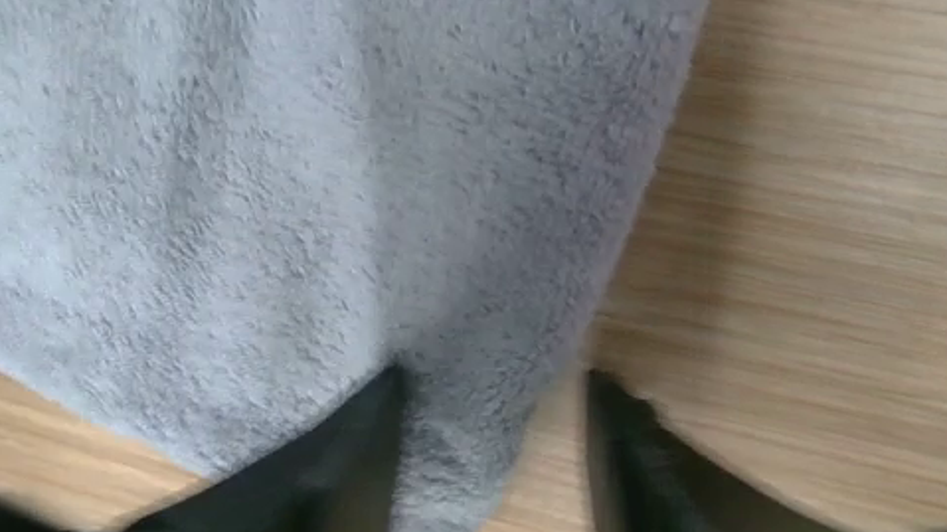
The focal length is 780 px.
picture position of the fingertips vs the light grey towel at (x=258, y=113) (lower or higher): lower
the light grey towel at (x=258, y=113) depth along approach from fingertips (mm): 26
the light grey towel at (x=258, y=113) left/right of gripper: left
